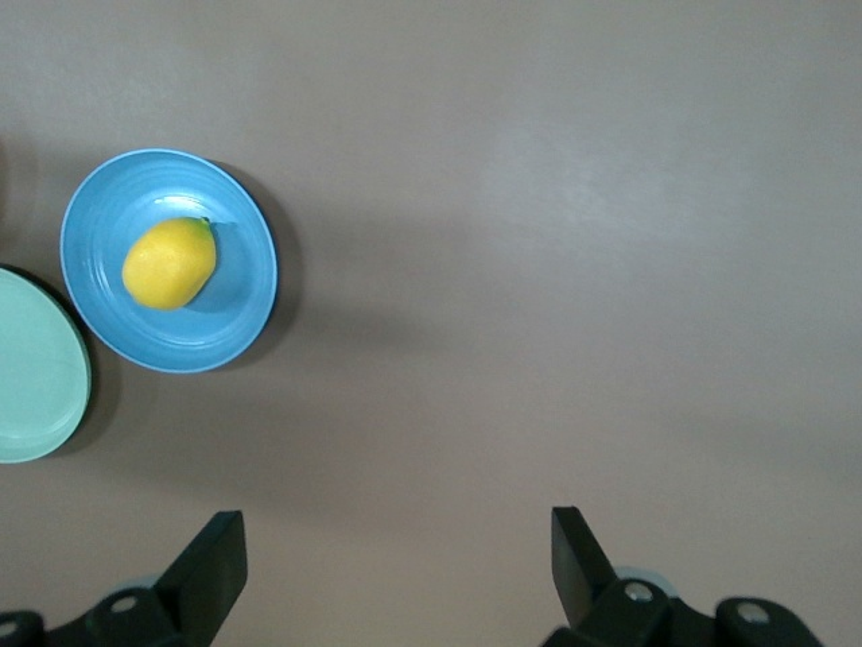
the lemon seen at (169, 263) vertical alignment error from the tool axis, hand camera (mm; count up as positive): +80
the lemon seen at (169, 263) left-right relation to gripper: left
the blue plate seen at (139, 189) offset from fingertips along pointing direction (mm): 311
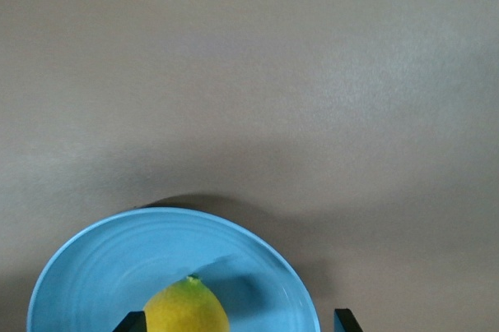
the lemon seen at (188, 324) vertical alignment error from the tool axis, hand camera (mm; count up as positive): -14
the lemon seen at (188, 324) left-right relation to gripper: left
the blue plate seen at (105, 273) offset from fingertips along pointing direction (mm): 51
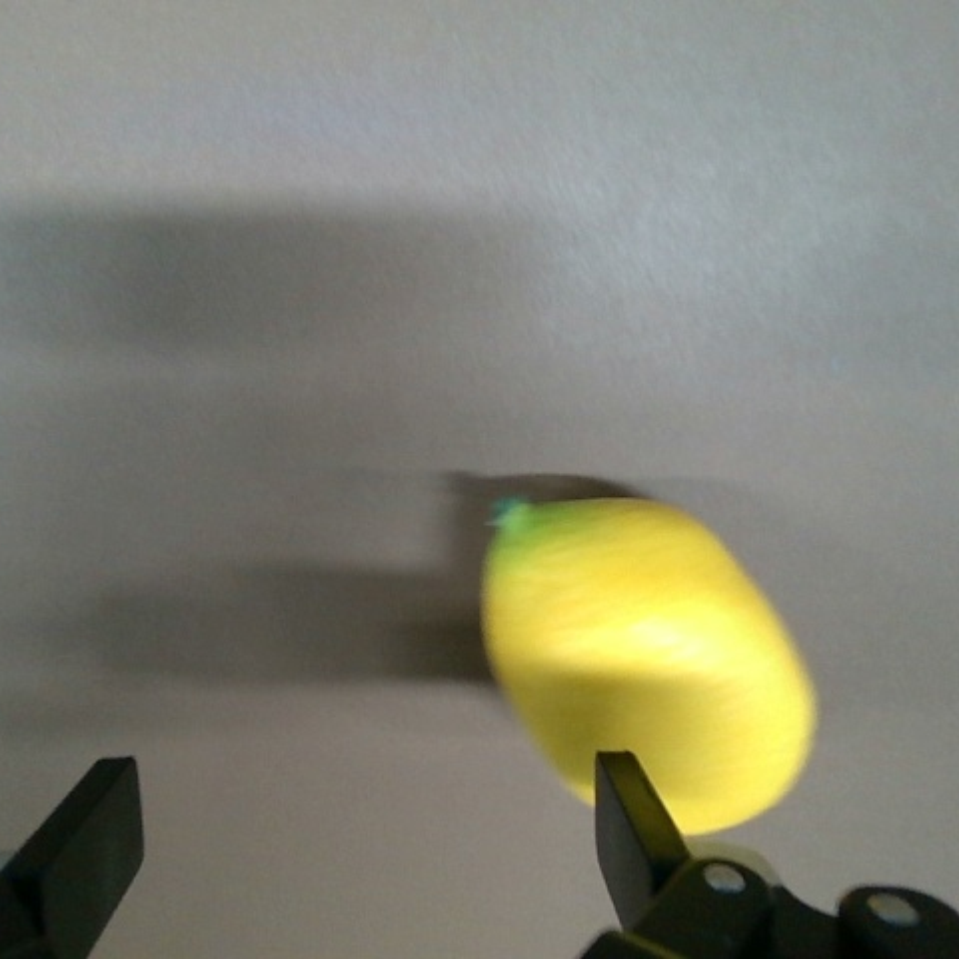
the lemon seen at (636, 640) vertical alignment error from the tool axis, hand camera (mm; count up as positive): +32
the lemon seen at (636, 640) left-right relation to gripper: right
